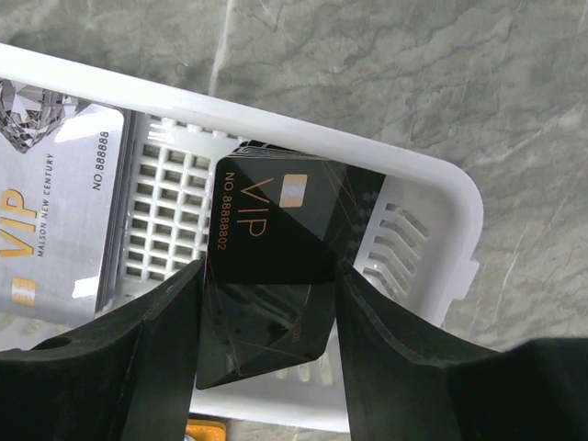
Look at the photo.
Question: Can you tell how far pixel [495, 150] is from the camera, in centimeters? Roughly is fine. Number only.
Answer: 16

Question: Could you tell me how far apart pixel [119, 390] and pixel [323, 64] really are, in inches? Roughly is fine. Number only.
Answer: 5

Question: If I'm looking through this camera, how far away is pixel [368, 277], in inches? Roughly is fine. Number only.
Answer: 7

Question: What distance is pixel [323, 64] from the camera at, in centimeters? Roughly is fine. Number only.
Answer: 14

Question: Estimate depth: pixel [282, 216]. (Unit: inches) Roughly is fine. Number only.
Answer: 5

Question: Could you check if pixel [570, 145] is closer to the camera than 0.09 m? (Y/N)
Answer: N

